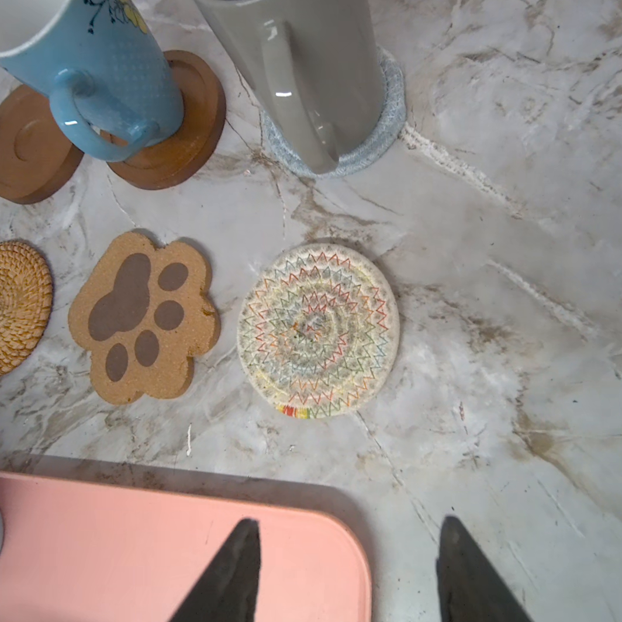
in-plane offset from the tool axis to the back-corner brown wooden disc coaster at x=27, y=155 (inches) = left 11 / up 2
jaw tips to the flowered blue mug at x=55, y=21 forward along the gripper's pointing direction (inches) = 7
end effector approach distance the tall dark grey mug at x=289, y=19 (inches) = 5
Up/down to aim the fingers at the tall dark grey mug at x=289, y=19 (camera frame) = up
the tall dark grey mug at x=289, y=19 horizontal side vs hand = left
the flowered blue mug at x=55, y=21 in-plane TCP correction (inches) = left 6 / up 5
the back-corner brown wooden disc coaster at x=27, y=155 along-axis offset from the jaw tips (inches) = 12
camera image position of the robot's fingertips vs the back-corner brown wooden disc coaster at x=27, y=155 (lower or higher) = lower
